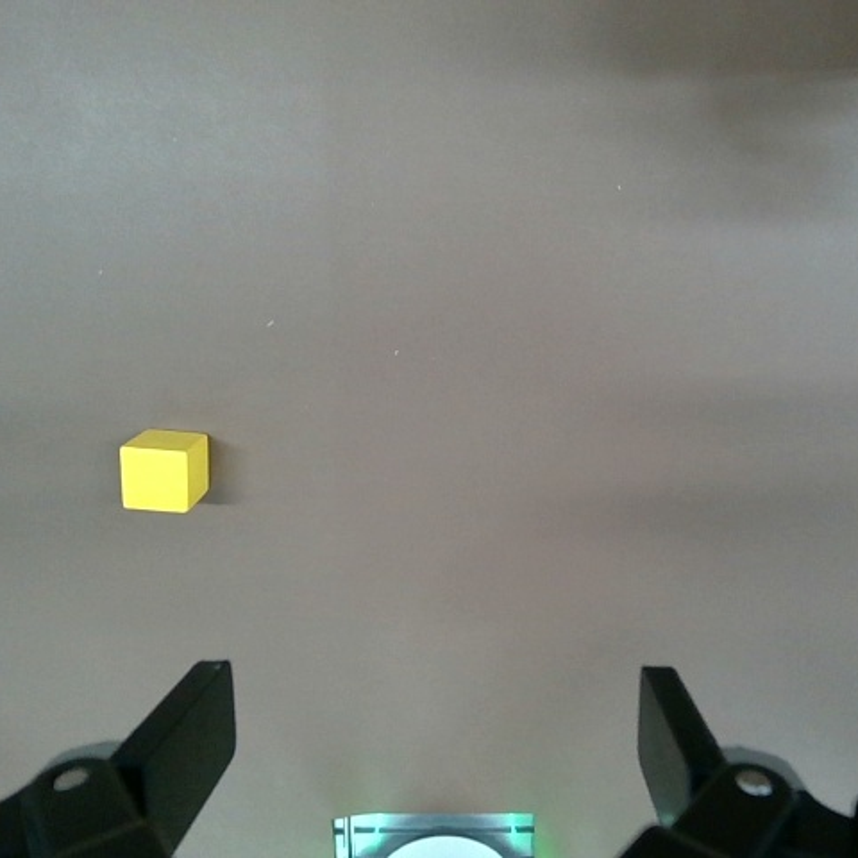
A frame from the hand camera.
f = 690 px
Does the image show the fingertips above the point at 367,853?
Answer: Yes.
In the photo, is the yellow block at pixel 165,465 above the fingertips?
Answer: Yes.
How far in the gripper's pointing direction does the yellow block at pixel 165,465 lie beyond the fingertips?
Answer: 35 centimeters from the fingertips.
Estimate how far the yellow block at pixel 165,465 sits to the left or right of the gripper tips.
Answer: About 23 centimeters left, I think.
